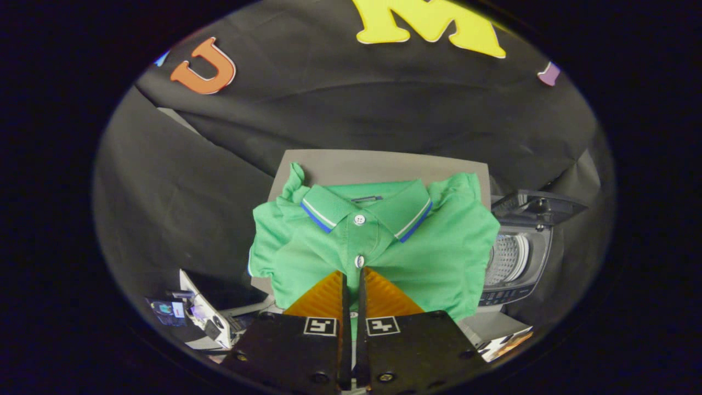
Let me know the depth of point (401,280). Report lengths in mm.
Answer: 133
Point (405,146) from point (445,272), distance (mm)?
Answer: 818
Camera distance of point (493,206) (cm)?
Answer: 36
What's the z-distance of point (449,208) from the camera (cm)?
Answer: 15
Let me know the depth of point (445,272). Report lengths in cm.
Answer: 13
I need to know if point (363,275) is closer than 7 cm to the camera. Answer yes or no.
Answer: no
